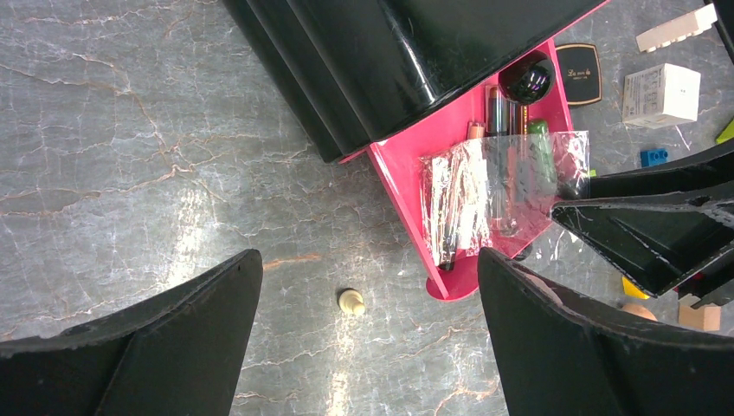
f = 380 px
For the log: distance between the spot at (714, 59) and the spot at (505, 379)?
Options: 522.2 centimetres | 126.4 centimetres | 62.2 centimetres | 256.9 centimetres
62.2 centimetres
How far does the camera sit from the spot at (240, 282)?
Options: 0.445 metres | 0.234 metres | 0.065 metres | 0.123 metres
0.123 metres
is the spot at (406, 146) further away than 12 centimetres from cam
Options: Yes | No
Yes
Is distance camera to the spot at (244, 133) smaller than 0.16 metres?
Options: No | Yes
No
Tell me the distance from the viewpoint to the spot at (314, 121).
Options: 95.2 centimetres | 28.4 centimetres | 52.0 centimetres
28.4 centimetres
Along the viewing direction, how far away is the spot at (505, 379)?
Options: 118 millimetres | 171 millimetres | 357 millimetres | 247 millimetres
118 millimetres
